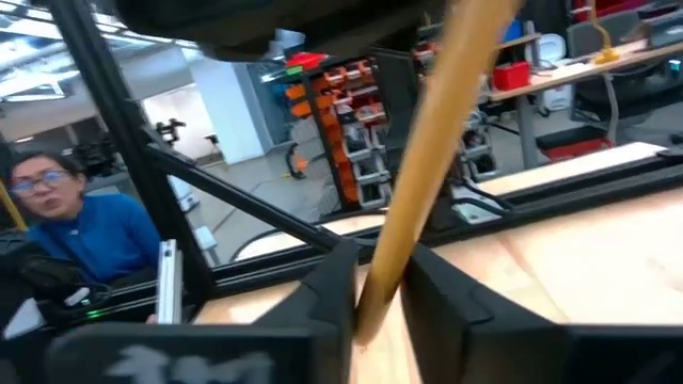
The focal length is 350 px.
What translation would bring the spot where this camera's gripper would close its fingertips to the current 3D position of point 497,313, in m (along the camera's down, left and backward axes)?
(0.002, -0.017, 0.049)

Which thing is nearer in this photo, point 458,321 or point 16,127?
point 458,321

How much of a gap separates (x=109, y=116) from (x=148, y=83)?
13.619 ft

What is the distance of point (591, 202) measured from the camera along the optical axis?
43.2 centimetres

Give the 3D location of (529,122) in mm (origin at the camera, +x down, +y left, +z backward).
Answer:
(-494, -1279, -2340)

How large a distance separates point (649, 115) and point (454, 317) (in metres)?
3.054

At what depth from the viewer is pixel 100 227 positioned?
3.671ft

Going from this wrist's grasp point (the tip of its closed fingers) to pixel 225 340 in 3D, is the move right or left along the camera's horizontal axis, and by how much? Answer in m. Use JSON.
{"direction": "left", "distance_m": 0.022}

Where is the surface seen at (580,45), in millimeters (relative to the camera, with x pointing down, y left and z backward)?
(-945, -1504, -2161)

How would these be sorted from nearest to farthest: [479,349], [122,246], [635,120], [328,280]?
[479,349] → [328,280] → [122,246] → [635,120]

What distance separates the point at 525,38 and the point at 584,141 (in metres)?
1.750

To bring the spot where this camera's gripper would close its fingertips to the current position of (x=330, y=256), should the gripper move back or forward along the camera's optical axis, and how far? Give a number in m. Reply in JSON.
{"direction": "back", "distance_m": 0.018}

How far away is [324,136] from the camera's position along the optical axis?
2301 millimetres

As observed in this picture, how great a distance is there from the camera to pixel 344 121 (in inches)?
89.64

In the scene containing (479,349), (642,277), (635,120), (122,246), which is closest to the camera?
(479,349)

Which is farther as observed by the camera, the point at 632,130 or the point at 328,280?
the point at 632,130

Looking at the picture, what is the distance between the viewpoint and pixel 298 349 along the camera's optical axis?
0.115 ft

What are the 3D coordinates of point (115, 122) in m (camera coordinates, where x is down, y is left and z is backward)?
(-0.088, 0.277, -0.417)

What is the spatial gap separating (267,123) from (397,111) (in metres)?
4.052

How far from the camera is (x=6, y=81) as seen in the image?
133.31 inches

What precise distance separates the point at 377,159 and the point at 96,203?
5.207 ft

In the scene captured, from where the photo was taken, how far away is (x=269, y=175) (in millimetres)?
3694

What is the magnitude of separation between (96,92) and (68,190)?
84.9 cm

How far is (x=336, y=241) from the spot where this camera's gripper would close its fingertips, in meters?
0.365

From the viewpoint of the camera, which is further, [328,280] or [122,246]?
[122,246]

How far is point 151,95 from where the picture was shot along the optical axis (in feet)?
12.884

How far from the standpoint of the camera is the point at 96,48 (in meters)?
0.398
